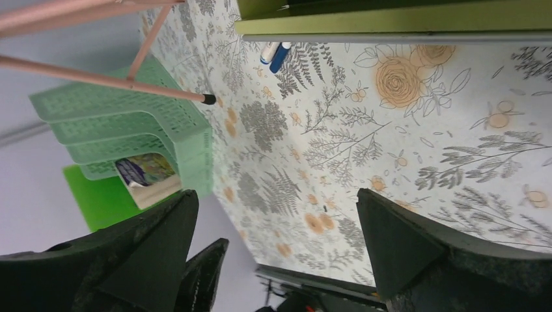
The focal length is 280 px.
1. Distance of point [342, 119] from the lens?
12.0 inches.
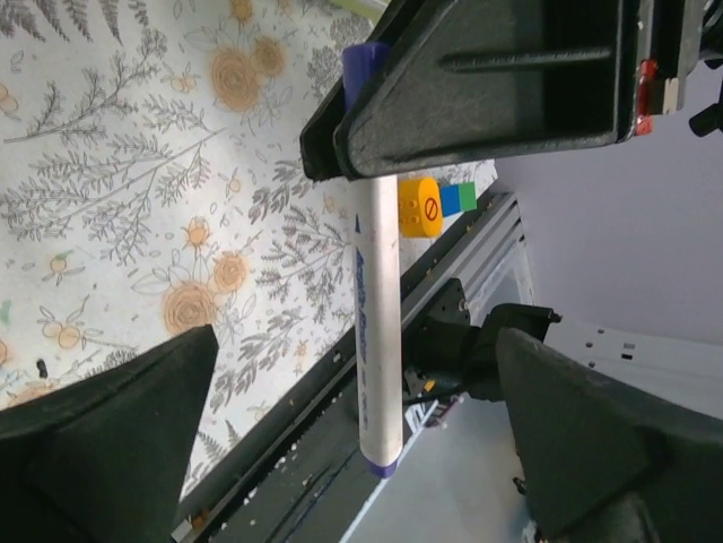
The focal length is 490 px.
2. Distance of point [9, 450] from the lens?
2.5 inches.
